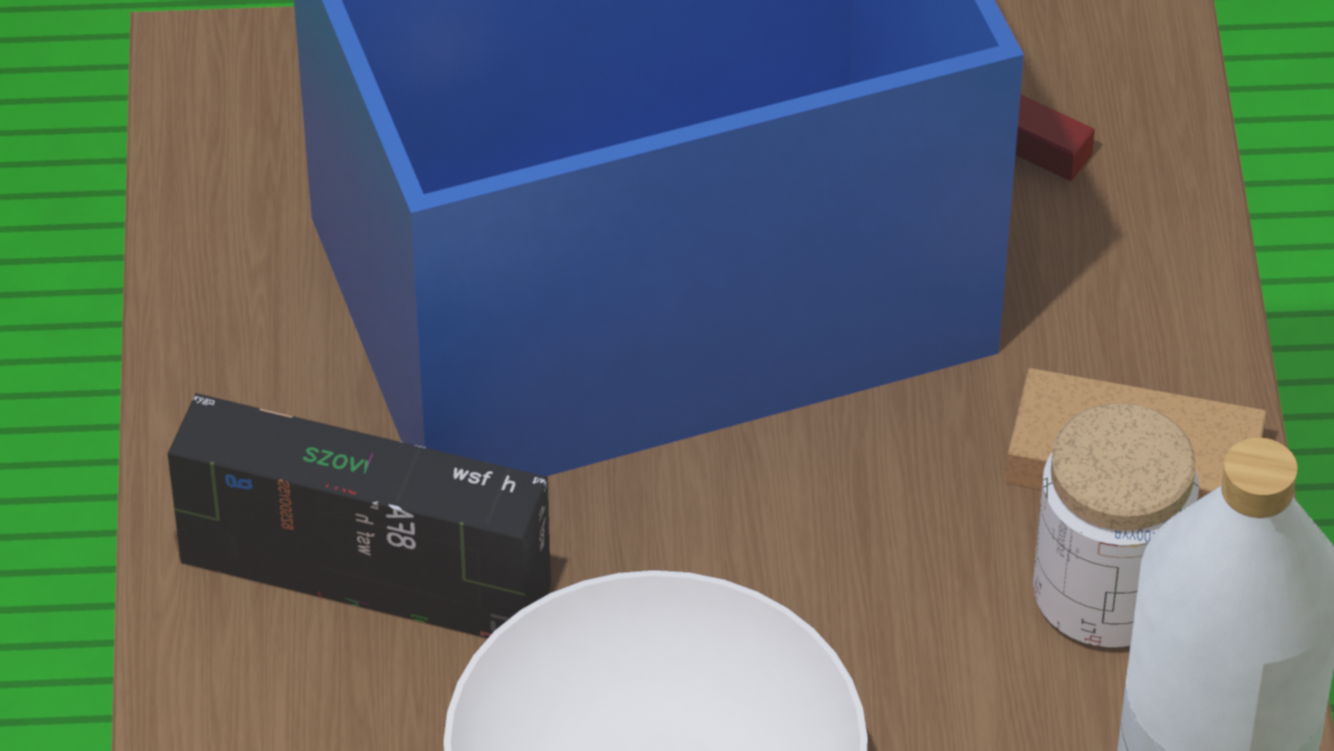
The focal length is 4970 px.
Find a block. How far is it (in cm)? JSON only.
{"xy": [1052, 139], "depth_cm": 255.6}
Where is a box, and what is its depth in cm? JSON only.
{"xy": [358, 517], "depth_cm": 233.6}
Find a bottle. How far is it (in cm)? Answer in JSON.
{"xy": [1234, 619], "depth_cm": 207.9}
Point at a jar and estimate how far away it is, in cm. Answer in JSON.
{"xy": [1106, 516], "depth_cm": 230.0}
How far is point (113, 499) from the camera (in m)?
3.28
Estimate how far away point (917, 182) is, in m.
2.37
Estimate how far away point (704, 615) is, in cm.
234.3
